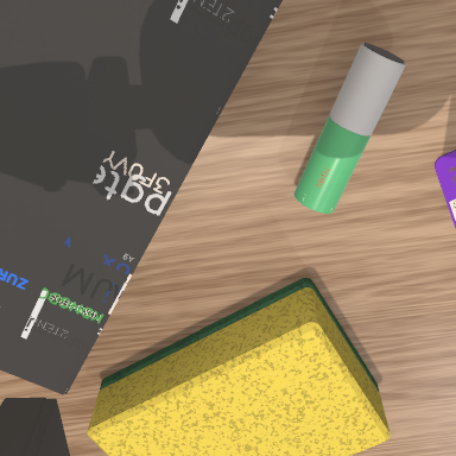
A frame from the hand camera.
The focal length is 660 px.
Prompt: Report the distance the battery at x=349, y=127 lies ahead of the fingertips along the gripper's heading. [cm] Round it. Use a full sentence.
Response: Only counting the approach direction, the battery at x=349, y=127 is forward of the fingertip plane by 10 cm.

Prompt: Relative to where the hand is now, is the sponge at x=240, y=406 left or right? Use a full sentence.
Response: Relative to the end effector, the sponge at x=240, y=406 falls on the left.

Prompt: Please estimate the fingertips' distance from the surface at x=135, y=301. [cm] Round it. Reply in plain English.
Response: Straight-line range from the fingertips to the surface at x=135, y=301: 14 cm.

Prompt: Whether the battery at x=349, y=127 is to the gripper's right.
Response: yes

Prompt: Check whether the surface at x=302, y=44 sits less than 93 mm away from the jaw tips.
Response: no

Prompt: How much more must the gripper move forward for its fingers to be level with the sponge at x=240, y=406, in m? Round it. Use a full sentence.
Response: Projected onto the approach axis, the distance from the fingertips to the sponge at x=240, y=406 comes to 0.09 m.

